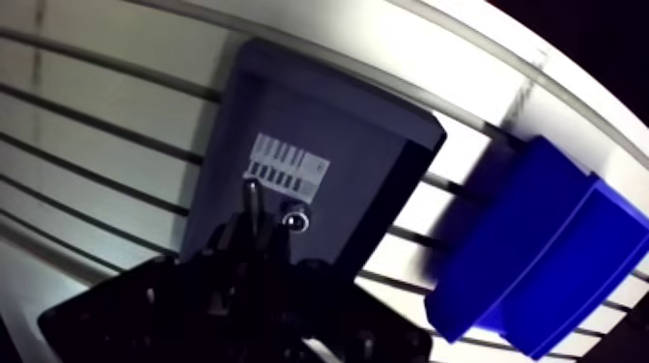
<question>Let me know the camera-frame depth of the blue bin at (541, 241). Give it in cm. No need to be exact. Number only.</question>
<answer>19</answer>
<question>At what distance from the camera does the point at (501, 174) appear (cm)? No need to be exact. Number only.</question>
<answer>25</answer>
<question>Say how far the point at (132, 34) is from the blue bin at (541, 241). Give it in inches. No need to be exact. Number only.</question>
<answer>11</answer>
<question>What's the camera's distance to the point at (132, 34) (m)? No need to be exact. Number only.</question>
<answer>0.20</answer>
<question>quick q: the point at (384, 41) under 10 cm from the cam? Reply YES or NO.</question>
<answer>NO</answer>
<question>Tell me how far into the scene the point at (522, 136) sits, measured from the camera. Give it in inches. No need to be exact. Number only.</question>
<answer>9</answer>
